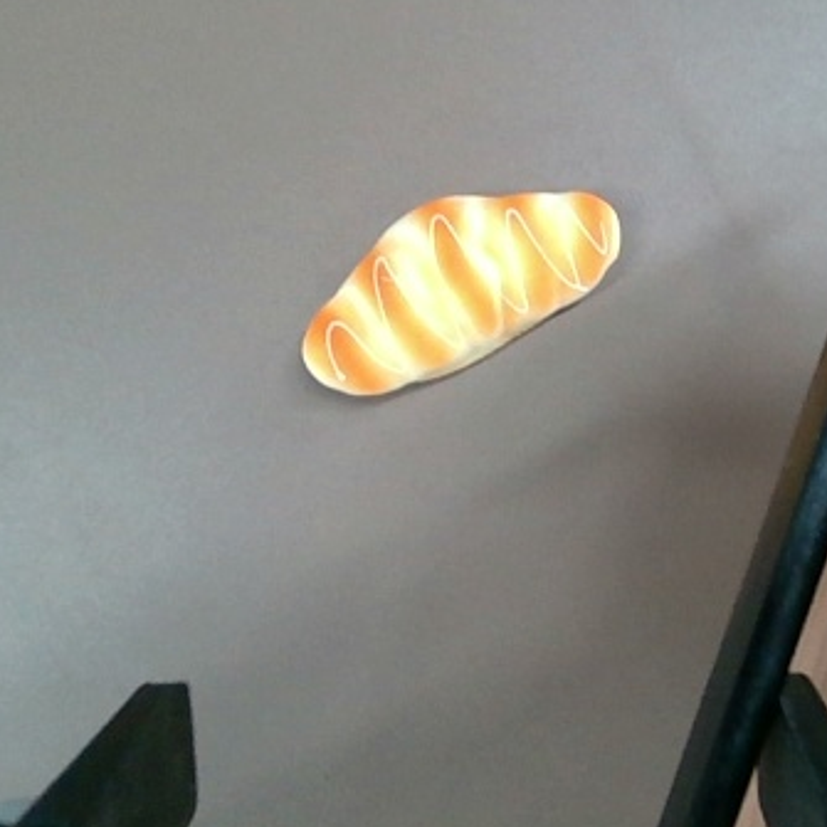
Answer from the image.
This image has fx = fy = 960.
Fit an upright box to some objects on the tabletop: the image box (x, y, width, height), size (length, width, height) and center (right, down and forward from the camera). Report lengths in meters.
toy bread loaf: [301, 193, 319, 202]; [0.130, 0.060, 0.033]; [0.018, -0.052, 0.376] m

